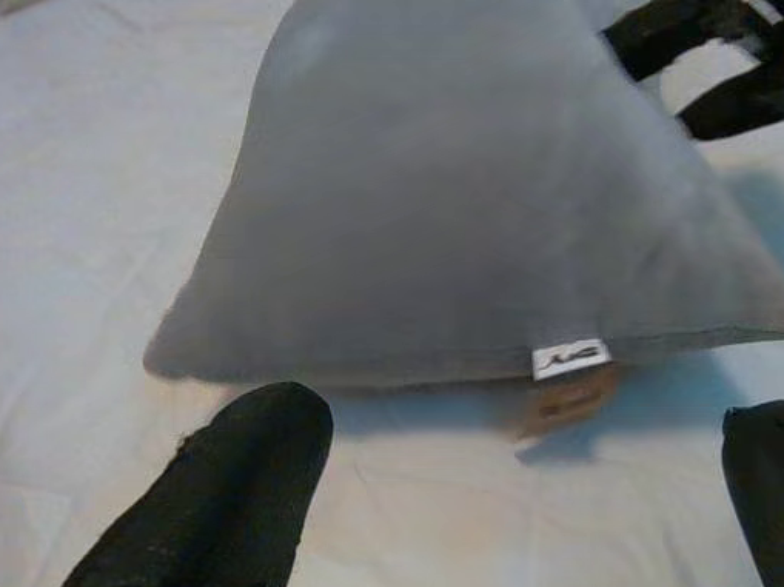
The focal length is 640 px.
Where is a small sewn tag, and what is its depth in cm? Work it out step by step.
Position in the image: (590, 353)
Edges: (533, 366), (607, 347)
Apparent size = sqrt((607 - 533)^2 + (366 - 347)^2) = 76 px
Real size: about 3.0 cm
Distance = focal length * real size / apparent size = 640 * 3.0 / 76 = 25.3 cm
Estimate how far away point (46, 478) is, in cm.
34.3
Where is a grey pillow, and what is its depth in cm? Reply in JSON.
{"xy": [459, 196], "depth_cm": 23.7}
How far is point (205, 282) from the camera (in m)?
0.269
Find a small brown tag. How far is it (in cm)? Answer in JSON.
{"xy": [573, 399], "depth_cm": 27.6}
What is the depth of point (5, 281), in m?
0.455
